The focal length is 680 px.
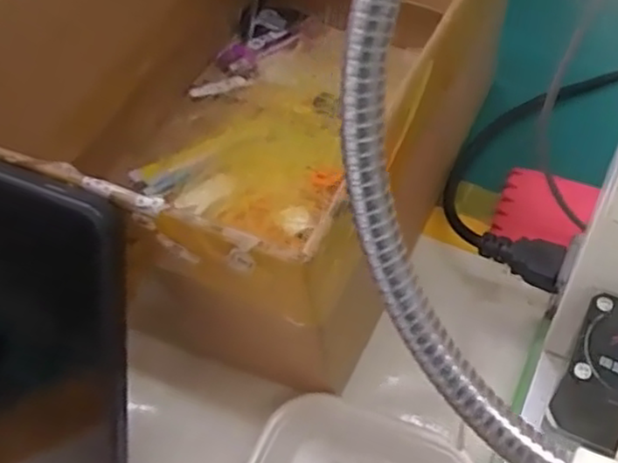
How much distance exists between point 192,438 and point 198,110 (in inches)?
8.51

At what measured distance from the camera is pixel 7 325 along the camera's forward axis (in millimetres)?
360

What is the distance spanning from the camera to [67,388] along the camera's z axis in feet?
1.280

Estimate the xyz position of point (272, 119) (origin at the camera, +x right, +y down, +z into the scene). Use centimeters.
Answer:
(-2.0, -7.3, 45.1)

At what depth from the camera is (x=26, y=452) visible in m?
0.384

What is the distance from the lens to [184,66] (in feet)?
1.563

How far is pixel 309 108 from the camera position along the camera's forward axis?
0.461 m

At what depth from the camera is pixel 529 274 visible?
0.334 m

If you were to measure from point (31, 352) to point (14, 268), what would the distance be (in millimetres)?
55

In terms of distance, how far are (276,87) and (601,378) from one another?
0.998 feet

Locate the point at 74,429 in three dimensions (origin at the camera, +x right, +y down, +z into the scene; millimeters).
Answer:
(-110, 97, 385)

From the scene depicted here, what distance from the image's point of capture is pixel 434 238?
0.413 meters

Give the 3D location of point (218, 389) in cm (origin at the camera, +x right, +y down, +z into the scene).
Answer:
(-4.2, 8.0, 38.2)

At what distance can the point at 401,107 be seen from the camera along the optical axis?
0.276m

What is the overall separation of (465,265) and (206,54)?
0.233 meters

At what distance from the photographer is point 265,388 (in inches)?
14.77
